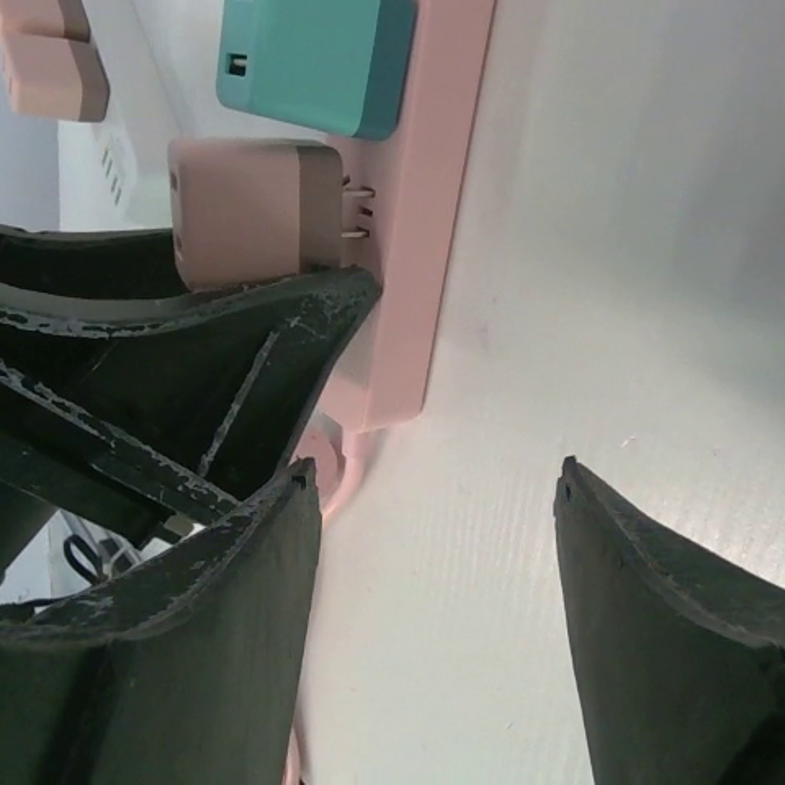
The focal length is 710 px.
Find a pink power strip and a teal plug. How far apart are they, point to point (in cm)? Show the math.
Pink power strip: at (408, 167), depth ≈ 20.9 cm
Teal plug: at (311, 53), depth ≈ 18.1 cm
Gap in the image plane ≈ 3.1 cm
Depth gap = 20.9 − 18.1 = 2.8 cm
Total distance = √(gap in the image plane² + depth gap²) = √(3.1² + 2.8²) = 4.2 cm
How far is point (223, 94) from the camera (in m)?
0.186
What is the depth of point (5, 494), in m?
0.178
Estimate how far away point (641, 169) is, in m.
0.179
